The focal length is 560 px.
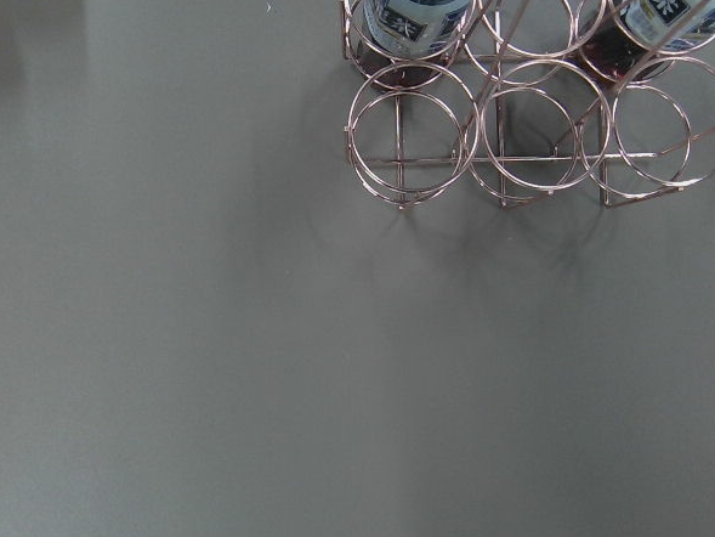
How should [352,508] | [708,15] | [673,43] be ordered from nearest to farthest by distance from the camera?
[708,15], [673,43], [352,508]

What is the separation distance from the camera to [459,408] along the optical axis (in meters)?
0.479

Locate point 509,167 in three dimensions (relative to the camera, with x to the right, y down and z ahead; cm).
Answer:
(13.1, -8.7, 48.5)

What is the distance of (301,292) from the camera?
48.0 cm

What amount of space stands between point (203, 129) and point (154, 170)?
2.13 inches

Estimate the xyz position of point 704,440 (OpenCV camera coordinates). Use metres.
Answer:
(0.299, 0.148, 0.481)

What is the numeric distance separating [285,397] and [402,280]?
140 millimetres

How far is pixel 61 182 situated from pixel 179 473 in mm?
265

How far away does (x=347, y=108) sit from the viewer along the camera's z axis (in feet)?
1.589

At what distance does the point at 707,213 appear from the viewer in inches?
19.14

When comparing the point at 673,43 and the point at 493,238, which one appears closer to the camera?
the point at 673,43

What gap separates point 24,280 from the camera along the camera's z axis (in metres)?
0.478

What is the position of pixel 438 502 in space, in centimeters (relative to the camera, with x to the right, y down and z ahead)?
(6.9, 19.8, 47.7)

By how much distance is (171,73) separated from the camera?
483 mm

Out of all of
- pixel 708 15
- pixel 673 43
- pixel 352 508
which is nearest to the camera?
pixel 708 15

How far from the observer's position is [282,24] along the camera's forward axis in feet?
1.590

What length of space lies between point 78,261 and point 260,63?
8.98 inches

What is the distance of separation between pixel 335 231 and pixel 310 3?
0.197 m

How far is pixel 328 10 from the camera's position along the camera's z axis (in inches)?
19.08

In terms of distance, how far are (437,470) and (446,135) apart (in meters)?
0.286

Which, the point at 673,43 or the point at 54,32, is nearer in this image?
the point at 673,43

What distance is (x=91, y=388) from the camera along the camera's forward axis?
477 mm

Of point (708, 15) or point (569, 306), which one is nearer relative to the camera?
point (708, 15)
